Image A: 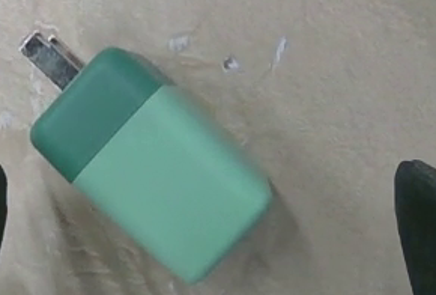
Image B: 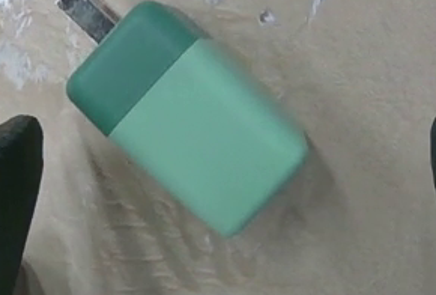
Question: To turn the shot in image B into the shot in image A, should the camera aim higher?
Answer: Yes.

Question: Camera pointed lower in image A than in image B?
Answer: No.

